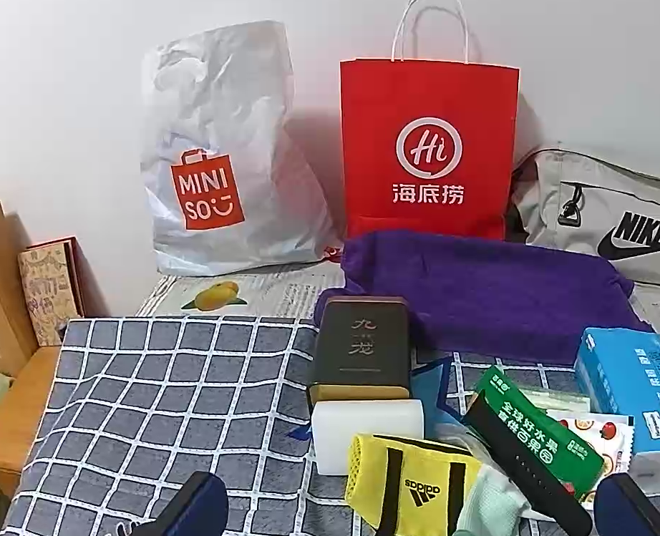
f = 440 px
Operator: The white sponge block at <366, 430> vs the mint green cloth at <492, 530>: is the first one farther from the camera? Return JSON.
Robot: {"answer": true}
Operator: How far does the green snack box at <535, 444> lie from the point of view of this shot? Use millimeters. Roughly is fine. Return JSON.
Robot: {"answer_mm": 254}
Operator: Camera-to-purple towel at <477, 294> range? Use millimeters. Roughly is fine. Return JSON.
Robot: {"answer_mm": 513}
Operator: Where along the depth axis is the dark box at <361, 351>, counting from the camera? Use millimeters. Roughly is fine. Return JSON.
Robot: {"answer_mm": 345}
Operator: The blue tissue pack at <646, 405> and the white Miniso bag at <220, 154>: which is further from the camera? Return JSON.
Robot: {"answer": "white Miniso bag"}
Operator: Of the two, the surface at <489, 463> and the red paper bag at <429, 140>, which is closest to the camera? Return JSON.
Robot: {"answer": "surface at <489, 463>"}
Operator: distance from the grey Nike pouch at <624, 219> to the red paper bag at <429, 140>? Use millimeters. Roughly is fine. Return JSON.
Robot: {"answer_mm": 294}
